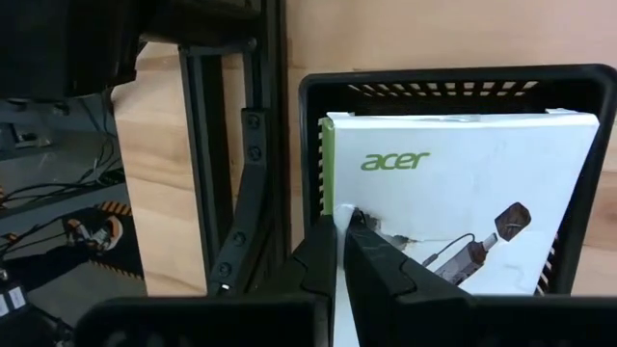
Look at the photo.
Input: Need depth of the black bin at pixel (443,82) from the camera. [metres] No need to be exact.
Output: 0.12
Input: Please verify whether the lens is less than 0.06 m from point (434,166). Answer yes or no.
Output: no
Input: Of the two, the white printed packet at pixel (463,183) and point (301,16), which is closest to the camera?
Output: white printed packet at pixel (463,183)
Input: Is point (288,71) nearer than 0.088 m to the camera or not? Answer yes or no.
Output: no
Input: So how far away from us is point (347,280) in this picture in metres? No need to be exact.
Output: 0.09
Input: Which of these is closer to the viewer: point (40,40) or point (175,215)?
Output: point (40,40)
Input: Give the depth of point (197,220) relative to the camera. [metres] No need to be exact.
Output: 0.29
